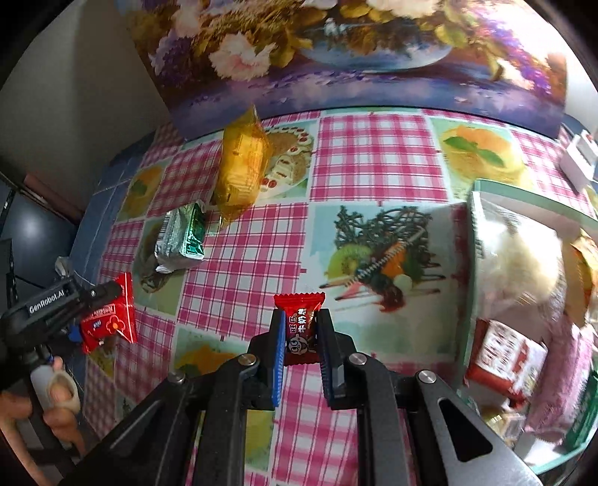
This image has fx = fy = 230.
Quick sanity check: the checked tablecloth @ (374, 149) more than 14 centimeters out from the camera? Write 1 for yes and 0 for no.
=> 1
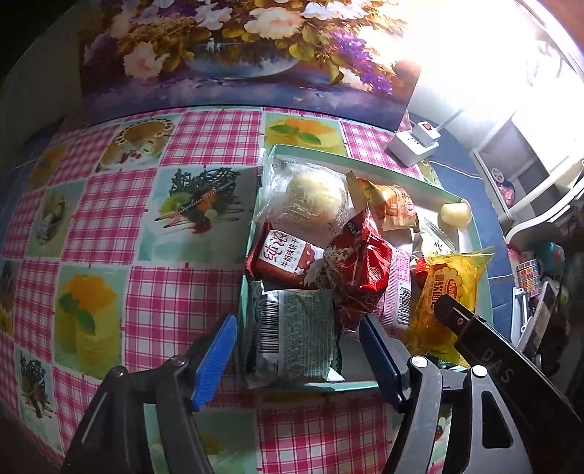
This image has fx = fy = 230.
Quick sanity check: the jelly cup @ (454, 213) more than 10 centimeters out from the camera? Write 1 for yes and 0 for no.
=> 1
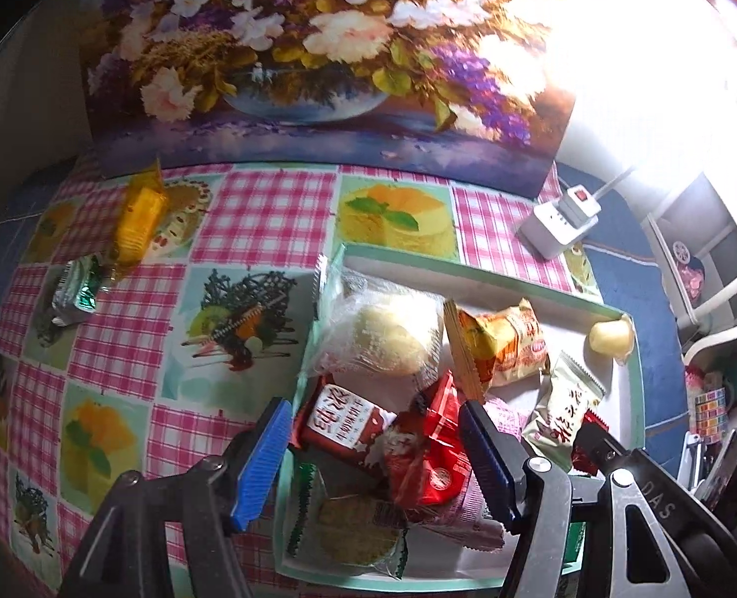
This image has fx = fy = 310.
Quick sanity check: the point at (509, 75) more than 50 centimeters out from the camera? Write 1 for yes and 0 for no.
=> 0
